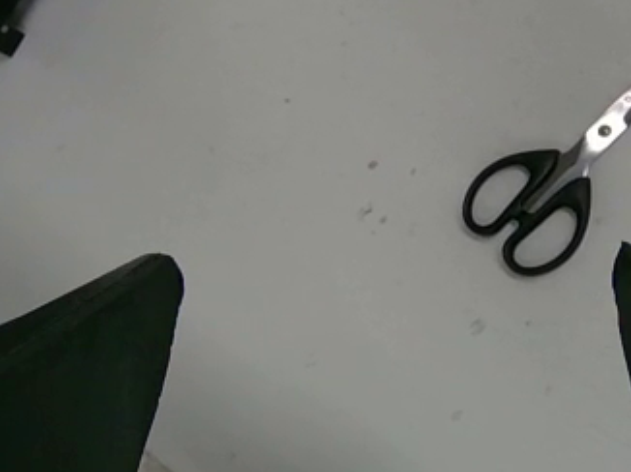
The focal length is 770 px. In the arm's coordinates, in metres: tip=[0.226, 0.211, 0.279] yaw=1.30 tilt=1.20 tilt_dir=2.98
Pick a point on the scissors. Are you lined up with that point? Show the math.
Scissors: pixel (571, 165)
Where the gripper would land if lowered straight down: (554, 353)
Gap right in the image ≈ 0.016 m
Gap up in the image ≈ 0.095 m
Image right, in the arm's axes = (cos(yaw), sin(yaw)) = (cos(1.30), sin(1.30)) = (0.267, 0.964)
Image up, in the arm's axes = (-sin(yaw), cos(yaw)) = (-0.964, 0.267)
Move = gap right · image right + gap up · image up = 0.016 · (0.267, 0.964) + 0.095 · (-0.964, 0.267) = (-0.087, 0.041) m
Target = tip + move = (0.226, 0.211) + (-0.087, 0.041) = (0.139, 0.252) m
Length of the move = √((-0.087)² + 0.041²) = 0.096 m
Lined up (within 0.02 m)? 0.096 ≥ 0.02, so no
